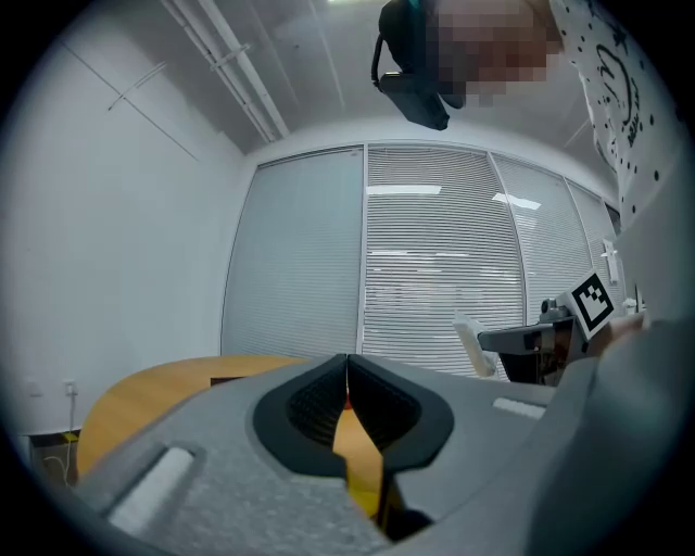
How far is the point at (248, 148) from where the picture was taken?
1522 mm

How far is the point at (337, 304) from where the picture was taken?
1011 mm

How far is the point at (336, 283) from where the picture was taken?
1039 mm

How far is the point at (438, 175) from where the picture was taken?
1067 mm

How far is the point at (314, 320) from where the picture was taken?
1016 mm

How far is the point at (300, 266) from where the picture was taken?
1107 mm

